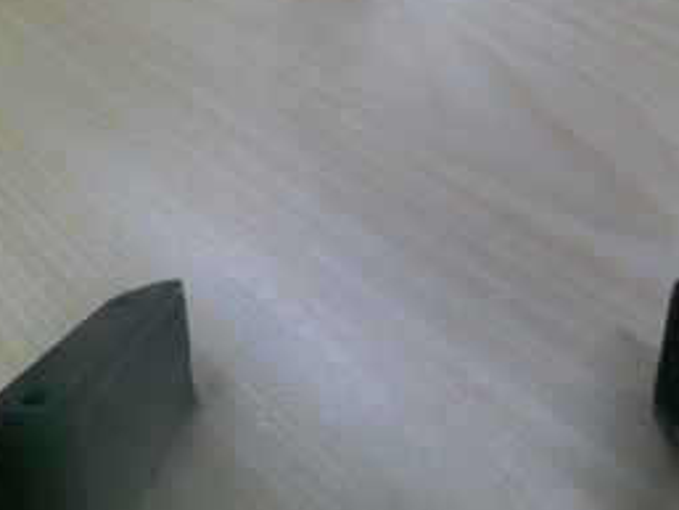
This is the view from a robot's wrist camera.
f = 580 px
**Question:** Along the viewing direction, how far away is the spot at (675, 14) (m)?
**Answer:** 0.145 m

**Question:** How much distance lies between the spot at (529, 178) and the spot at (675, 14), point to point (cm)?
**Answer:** 6.9 cm

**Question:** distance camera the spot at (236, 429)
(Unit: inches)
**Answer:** 3.9 in

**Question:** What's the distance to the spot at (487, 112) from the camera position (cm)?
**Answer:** 13.2 cm

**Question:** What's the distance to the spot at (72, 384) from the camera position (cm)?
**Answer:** 6.3 cm

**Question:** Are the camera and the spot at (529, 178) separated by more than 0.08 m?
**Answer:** Yes

